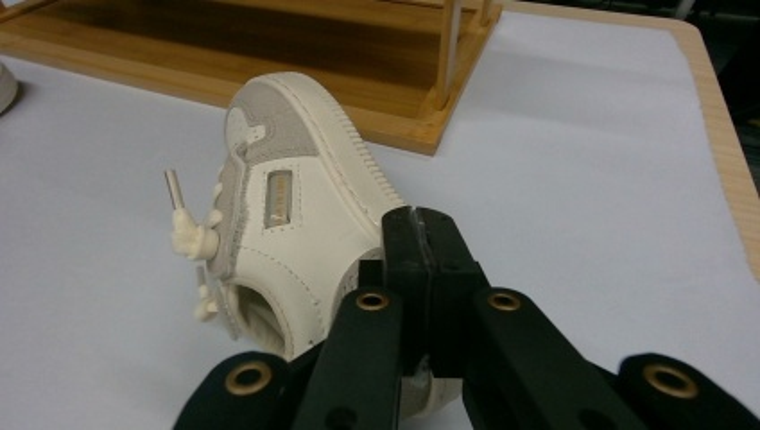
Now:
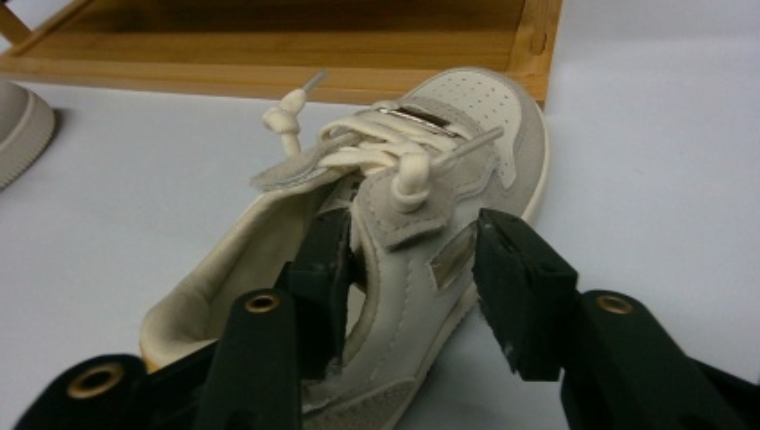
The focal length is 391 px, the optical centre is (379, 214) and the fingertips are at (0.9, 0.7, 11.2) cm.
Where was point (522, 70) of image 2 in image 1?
[425, 120]
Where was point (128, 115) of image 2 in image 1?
[92, 99]
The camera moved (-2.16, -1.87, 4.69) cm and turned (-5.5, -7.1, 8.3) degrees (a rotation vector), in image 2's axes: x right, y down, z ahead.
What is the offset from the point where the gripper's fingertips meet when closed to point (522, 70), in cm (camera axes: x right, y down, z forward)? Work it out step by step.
Match in image 1: (425, 120)
Lens distortion: small
With the camera's turn undone = (425, 120) rotated by (5.5, 7.1, -8.3) degrees = (459, 67)
Disparity in x = 459 − 522 = -63 px
Pixels from centre = 459 − 379 = 80 px
Depth = (focal length × move right − pixels from centre × move ahead) ÷ disparity = (391 × (-2.16) − 80 × 4.69) ÷ (-63) = (-844.56 − 375.2) ÷ (-63) = -1219.76 ÷ (-63) = 19.4 cm
Right of the camera = (x − centre x) × depth ÷ focal length = (522 − 379) × 19.4 ÷ 391 = 7.1 cm
Down from the camera = (y − centre y) × depth ÷ focal length = (70 − 214) × 19.4 ÷ 391 = -7.1 cm
Offset = (right, down, depth) − fingertips = (7.1, -7.1, 19.4) − (0.9, 0.7, 11.2) = (6.2, -7.8, 8.2) cm
Between the fingers? no
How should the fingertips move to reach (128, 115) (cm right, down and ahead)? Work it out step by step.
Match in image 1: (92, 99)
Lens distortion: small
With the camera's turn undone = (92, 99) rotated by (5.5, 7.1, -8.3) degrees = (139, 106)
Disparity in x = 139 − 128 = 11 px
Pixels from centre = 139 − 379 = -240 px
Depth = (focal length × move right − pixels from centre × move ahead) ÷ disparity = (391 × (-2.16) − (-240) × 4.69) ÷ 11 = (-844.56 − (-1125.6)) ÷ 11 = 281.04 ÷ 11 = 25.5 cm
Right of the camera ≈ -16.5 cm
Down from the camera ≈ -6.5 cm
Offset = (right, down, depth) − fingertips = (-16.5, -6.5, 25.5) − (0.9, 0.7, 11.2) = (-17.4, -7.2, 14.3) cm
Between the fingers? no
